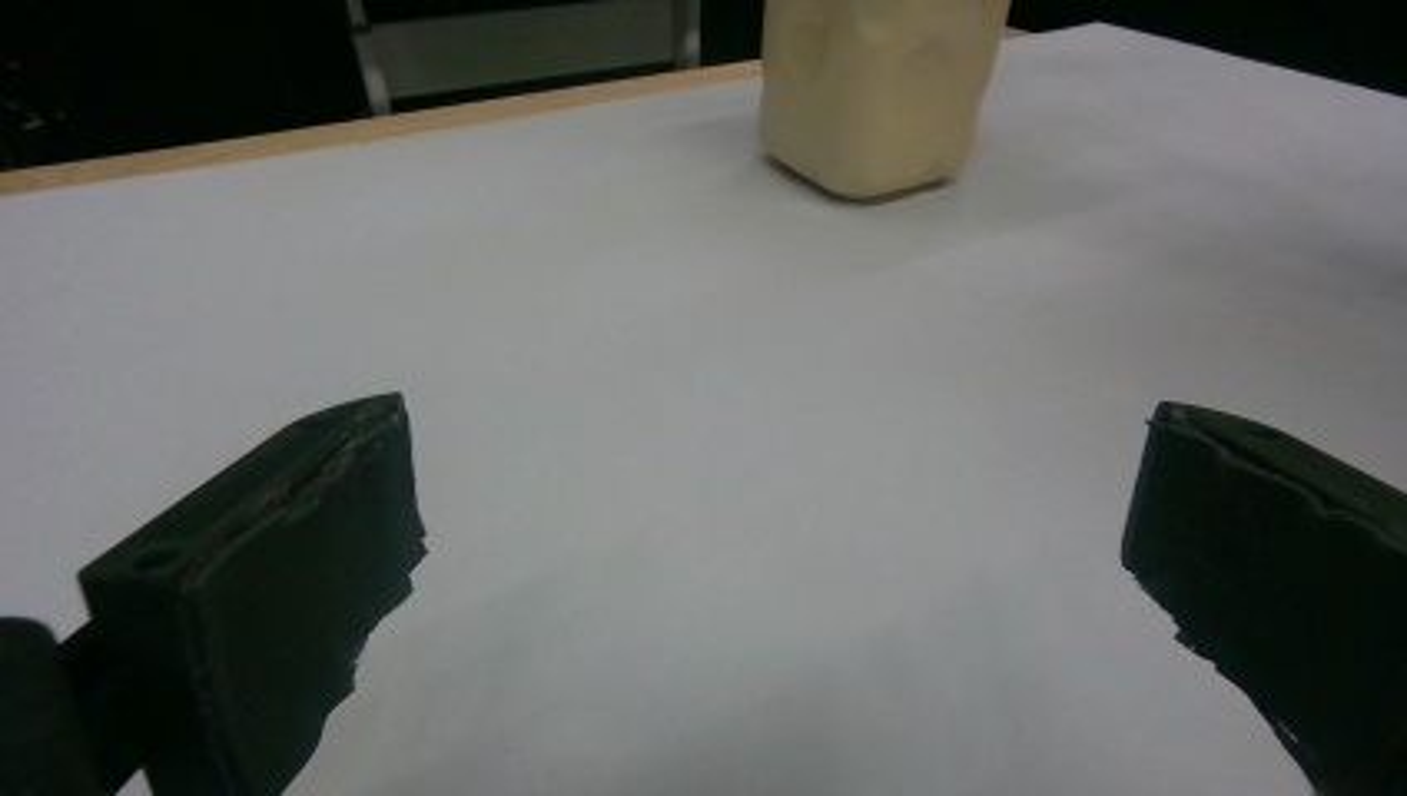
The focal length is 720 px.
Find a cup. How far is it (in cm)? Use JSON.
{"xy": [874, 84], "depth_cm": 28.6}
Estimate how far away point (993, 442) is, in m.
0.205
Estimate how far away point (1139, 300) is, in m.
0.267
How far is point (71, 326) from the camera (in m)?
0.239
